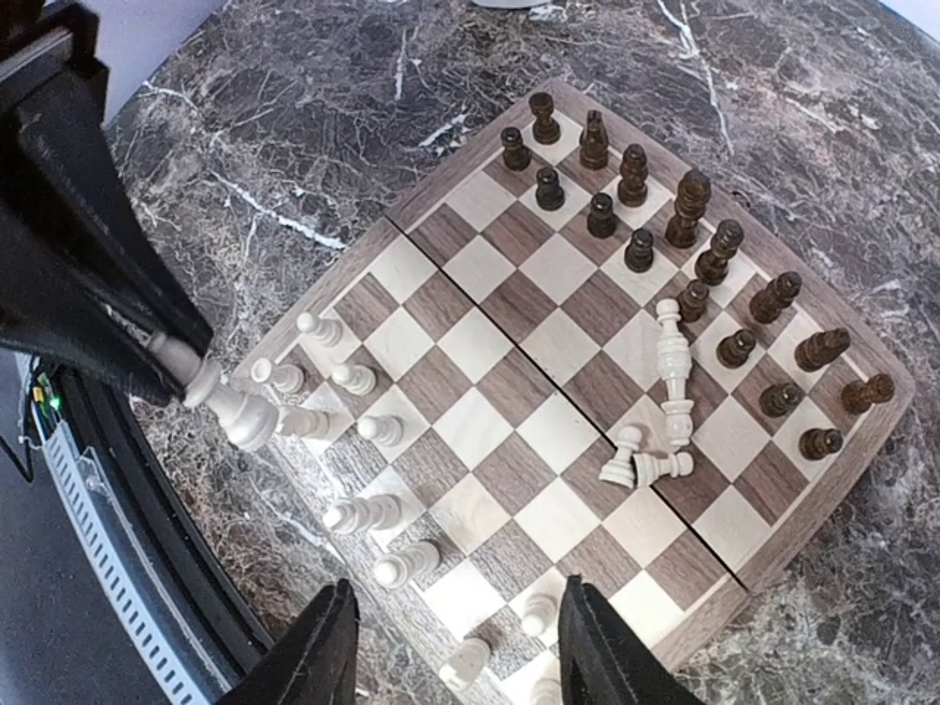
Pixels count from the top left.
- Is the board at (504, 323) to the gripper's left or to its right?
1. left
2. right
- 2
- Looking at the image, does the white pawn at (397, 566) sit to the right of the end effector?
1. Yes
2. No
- 2
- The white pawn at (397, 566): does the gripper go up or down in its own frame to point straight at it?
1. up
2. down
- 2
